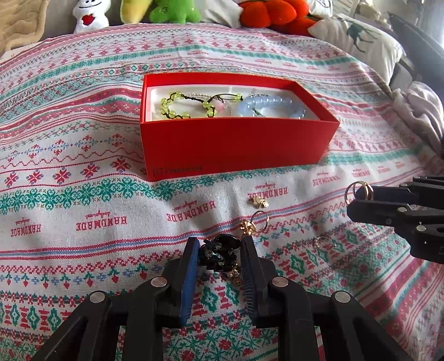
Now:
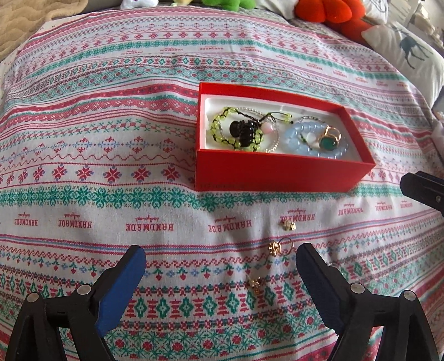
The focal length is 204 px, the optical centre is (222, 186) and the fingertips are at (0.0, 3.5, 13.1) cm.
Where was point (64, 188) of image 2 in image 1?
[15, 193]
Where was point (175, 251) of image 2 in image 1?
[131, 246]
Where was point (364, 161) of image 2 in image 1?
[325, 120]
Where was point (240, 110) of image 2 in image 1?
[187, 95]
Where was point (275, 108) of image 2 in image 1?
[224, 90]
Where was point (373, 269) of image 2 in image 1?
[369, 235]
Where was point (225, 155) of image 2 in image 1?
[171, 124]
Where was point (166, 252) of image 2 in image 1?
[120, 248]
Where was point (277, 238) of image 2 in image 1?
[248, 217]
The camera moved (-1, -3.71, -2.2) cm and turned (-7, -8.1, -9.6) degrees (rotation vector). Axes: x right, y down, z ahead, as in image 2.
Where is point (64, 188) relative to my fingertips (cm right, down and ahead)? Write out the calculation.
Match in image 1: (15, 193)
Lens distortion: too large to triangulate
Estimated depth ≈ 14.8 cm
Right of the camera ≈ -14.7 cm
Down from the camera ≈ 0.1 cm
From the fingertips = (right, down, depth) - fingertips = (-14.7, 0.1, 14.8) - (0.0, 3.5, 13.1) = (-14.7, -3.4, 1.7) cm
Is that point where the fingertips would close? no
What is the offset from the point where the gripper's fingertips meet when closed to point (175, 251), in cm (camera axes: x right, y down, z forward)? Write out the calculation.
Match in image 1: (131, 246)
Lens distortion: large, but it mostly cancels out here
Without the rotation = (131, 246) rotated by (7, 8.1, 9.6) degrees = (159, 205)
Disparity in y = 205 - 251 = -46 px
Pixels from centre = 205 - 186 = 19 px
Depth = (focal length * move down - pixels from centre * move ahead) / disparity = (204 * (-3.71) - 19 * (-2.2)) / (-46) = (-756.84 - (-41.8)) / (-46) = -715.04 / (-46) = 15.5 cm
Right of the camera ≈ -3.7 cm
Down from the camera ≈ 5.2 cm
From the fingertips = (right, down, depth) - fingertips = (-3.7, 5.2, 15.5) - (0.0, 3.5, 13.1) = (-3.7, 1.7, 2.4) cm
Is that point where the fingertips would close? no
